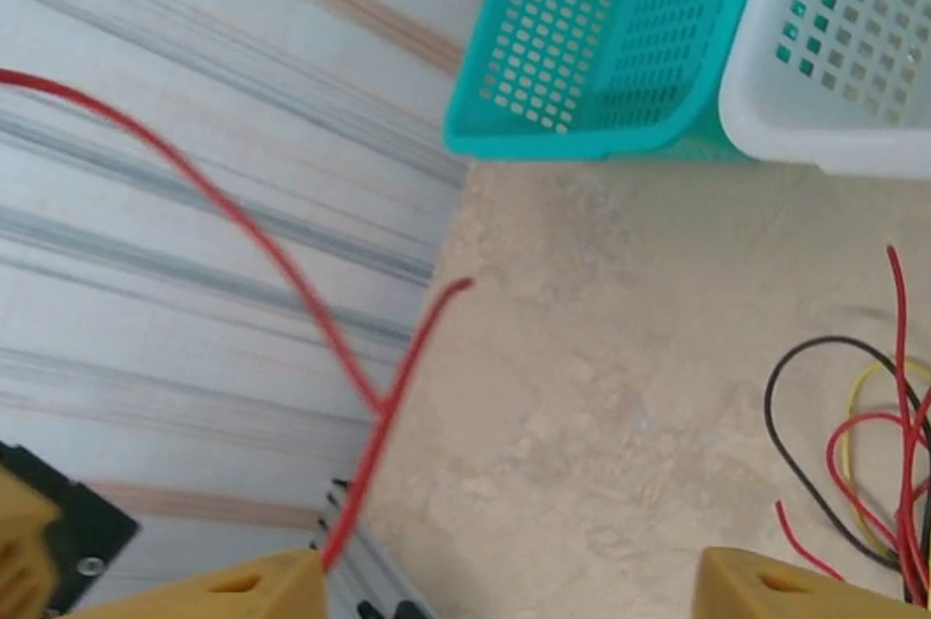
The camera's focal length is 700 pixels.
For the fingertips to be even with the white basket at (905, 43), the arm must advance 27.2 centimeters.
Relative to the jaws, the side-to-side position of the white basket is 17.7 centimeters to the right.
